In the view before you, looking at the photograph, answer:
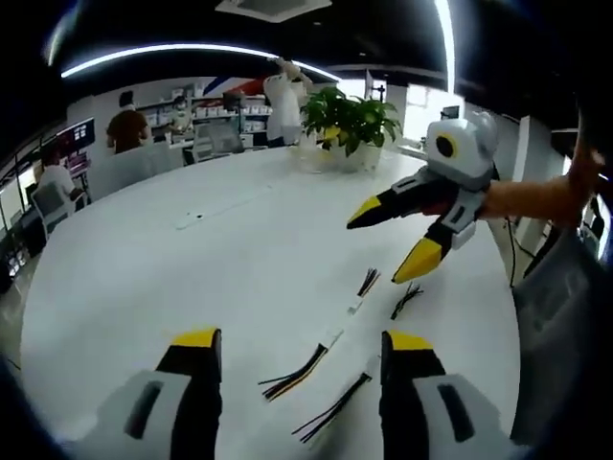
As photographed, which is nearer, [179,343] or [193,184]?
[179,343]

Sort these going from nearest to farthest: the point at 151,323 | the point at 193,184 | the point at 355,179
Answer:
1. the point at 151,323
2. the point at 193,184
3. the point at 355,179

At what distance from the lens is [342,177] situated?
0.637 m

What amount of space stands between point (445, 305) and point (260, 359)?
0.226m

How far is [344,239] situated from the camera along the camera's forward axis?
0.322 metres

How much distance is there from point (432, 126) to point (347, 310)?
0.216 m

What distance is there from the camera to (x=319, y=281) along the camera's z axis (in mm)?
240

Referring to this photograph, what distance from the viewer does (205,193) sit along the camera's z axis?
48.1 centimetres

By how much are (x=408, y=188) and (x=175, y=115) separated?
4.764 m

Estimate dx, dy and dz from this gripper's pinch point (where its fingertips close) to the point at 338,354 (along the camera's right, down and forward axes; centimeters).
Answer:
(3.3, 5.4, 3.5)

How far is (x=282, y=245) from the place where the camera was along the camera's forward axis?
11.74 inches

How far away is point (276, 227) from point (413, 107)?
19.680 ft

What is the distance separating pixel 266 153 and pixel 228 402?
108.3cm

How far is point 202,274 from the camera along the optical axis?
9.24 inches

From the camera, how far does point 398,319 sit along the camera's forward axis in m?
0.191

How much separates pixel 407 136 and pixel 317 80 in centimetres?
347.1

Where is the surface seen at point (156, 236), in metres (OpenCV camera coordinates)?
(-0.273, -0.004, 0.301)

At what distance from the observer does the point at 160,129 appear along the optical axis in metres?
3.564

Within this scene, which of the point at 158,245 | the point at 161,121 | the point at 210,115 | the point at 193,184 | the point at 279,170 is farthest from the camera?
the point at 210,115

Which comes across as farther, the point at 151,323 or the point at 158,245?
the point at 158,245

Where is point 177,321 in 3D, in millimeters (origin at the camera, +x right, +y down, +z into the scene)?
(-134, 88, 170)

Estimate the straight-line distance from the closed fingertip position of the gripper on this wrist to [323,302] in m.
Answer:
0.093

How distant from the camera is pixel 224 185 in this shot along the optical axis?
0.532 m

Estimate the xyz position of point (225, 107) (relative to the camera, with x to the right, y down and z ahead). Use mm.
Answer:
(-1677, -2778, 3407)

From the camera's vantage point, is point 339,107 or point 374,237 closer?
point 374,237

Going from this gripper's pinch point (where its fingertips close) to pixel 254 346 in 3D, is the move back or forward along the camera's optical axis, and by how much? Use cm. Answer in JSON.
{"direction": "forward", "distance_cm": 3.8}

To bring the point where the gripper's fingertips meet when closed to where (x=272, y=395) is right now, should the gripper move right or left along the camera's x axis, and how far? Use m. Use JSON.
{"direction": "left", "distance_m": 0.023}
